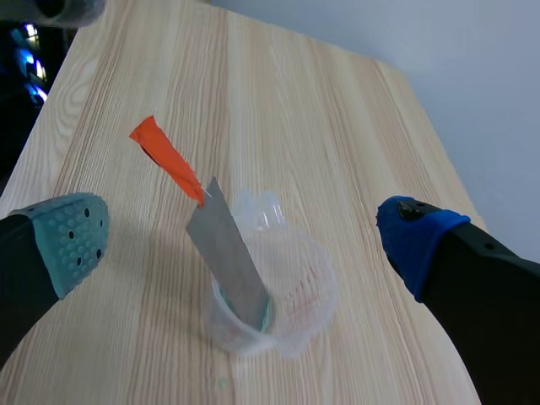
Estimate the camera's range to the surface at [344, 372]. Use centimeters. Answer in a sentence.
The distance from the camera to the surface at [344, 372] is 29.6 cm.

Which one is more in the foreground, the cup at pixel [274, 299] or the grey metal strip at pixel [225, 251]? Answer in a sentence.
Between the grey metal strip at pixel [225, 251] and the cup at pixel [274, 299], the nearer to the camera turns out to be the grey metal strip.

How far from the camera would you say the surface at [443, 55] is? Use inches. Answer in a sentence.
The distance from the camera to the surface at [443, 55] is 26.2 in.

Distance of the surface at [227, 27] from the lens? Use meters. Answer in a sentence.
From the viewpoint of this photo, the surface at [227, 27] is 0.569 m away.

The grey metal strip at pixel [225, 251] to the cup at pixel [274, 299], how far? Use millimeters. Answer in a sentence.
The segment joining the grey metal strip at pixel [225, 251] and the cup at pixel [274, 299] has a length of 108 mm.

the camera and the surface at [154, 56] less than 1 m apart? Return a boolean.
true

